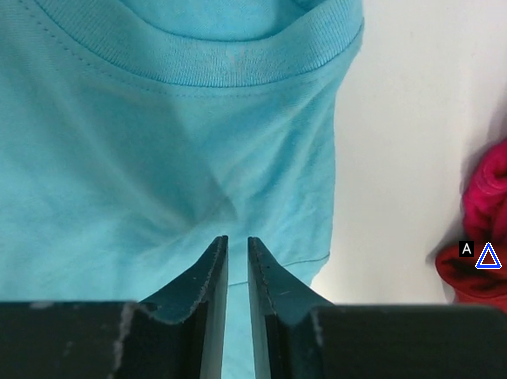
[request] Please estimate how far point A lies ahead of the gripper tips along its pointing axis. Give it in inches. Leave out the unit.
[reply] 0.9
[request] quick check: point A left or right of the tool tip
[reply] right
